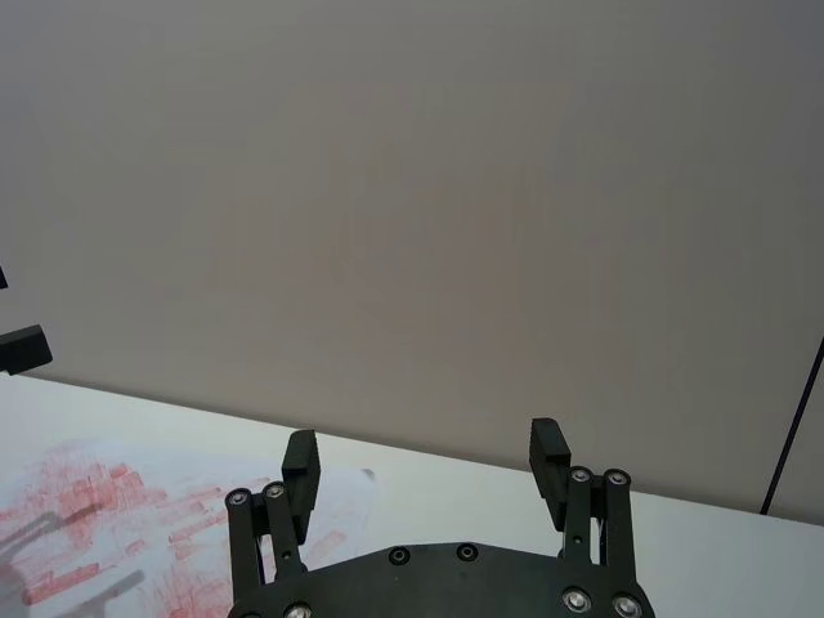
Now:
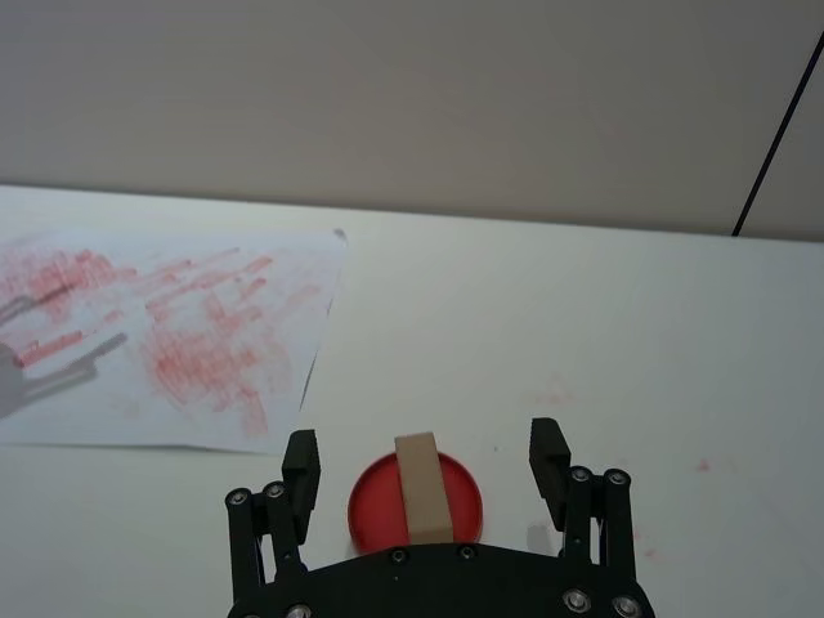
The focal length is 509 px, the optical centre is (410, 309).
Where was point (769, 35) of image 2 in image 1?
[771, 345]
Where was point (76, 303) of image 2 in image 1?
[101, 527]
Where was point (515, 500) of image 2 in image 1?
out of view
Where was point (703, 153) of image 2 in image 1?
[723, 433]
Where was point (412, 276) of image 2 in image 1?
[438, 530]
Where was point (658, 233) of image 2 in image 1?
[685, 503]
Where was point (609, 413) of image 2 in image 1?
out of view
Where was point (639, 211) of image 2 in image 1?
[664, 477]
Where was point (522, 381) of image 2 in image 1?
out of view
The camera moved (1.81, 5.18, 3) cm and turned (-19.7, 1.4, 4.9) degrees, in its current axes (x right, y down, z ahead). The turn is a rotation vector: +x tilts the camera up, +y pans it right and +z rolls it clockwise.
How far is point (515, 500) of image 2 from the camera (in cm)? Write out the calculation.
In image 1: out of view, so can't triangulate
Depth ≈ 25.2 cm
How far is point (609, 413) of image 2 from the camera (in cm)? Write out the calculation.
In image 1: out of view, so can't triangulate
Depth ≈ 28.8 cm
